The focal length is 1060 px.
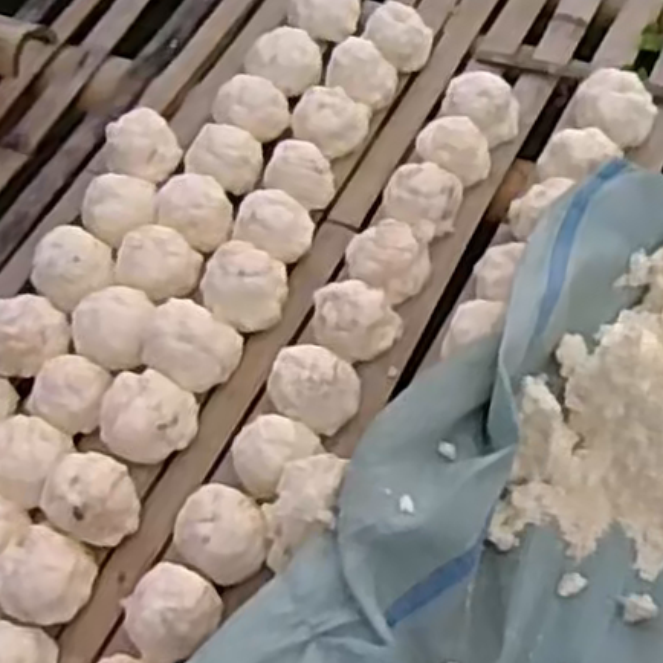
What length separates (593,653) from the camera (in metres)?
0.787

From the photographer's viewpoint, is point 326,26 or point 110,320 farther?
point 326,26

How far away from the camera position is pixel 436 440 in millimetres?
805

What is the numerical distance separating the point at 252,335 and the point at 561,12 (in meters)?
0.521

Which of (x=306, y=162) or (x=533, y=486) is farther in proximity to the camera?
(x=306, y=162)

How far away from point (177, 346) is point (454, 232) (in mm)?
284

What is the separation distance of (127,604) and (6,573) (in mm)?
91

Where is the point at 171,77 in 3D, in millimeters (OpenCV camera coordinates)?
(-177, -281, 1156)

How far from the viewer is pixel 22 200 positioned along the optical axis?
3.492ft

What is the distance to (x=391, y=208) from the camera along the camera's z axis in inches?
38.25

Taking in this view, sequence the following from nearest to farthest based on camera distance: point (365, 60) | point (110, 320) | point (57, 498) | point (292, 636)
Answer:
1. point (292, 636)
2. point (57, 498)
3. point (110, 320)
4. point (365, 60)

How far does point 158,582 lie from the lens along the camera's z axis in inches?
31.02

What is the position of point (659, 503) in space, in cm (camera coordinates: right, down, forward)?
(25.0, 13.0, 82.3)

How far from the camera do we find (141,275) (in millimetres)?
946

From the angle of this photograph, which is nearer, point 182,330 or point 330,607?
point 330,607

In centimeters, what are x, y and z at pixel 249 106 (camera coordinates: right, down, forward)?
(-8.3, -22.7, 105.7)

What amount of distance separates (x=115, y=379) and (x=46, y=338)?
86 mm

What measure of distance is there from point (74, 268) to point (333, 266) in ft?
0.766

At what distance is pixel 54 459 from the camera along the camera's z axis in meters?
0.866

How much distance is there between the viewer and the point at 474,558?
2.566 ft

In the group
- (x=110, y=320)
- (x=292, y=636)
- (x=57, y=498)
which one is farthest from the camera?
(x=110, y=320)

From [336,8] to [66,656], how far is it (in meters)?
0.701

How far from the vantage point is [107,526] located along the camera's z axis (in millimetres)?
836
